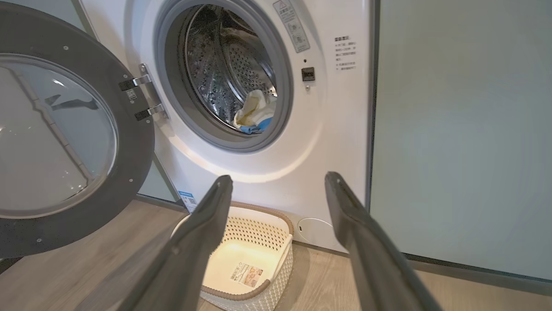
[request] In the actual world, the spot at pixel (x=52, y=105) is how far from the spot at pixel (x=173, y=54)?
[reply] The distance is about 24.3 cm.
[request] Between the spot at pixel (x=427, y=306) and the spot at pixel (x=52, y=105), what's closest to the camera?
[reply] The spot at pixel (x=427, y=306) is closest.
[request] What depth does the camera see the spot at pixel (x=279, y=152) at?
[reply] Approximately 49.2 cm.
[request] Which of the two, the spot at pixel (x=173, y=54) or the spot at pixel (x=489, y=222), is further from the camera?
[reply] The spot at pixel (x=173, y=54) is further away.
